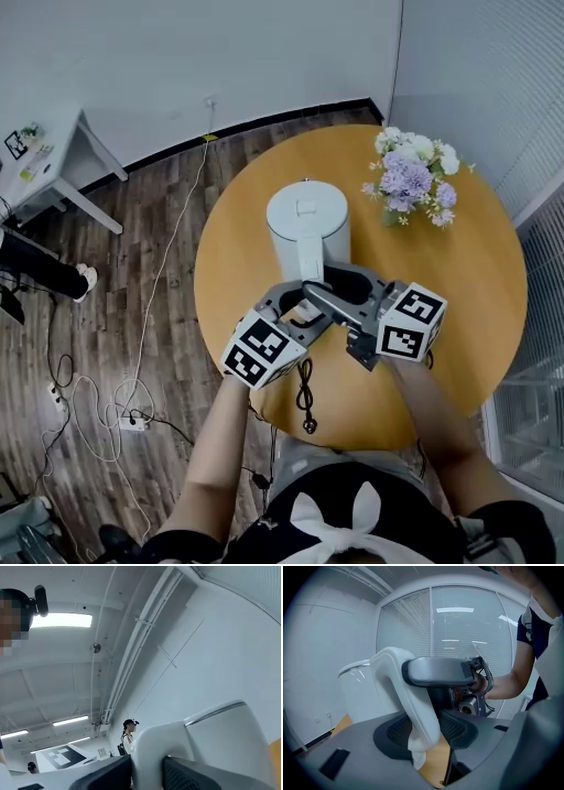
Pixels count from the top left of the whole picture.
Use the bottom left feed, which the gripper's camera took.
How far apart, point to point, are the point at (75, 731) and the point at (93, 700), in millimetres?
About 2288 millimetres apart.
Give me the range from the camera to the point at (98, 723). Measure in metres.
Depth: 3.906 metres.
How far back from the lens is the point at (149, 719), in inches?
I'd estimate 89.3 inches.
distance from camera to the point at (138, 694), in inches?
Depth: 101.8 inches.
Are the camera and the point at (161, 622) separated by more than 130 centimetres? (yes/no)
Yes.
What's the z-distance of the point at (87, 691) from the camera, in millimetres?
The depth is 3183 millimetres.
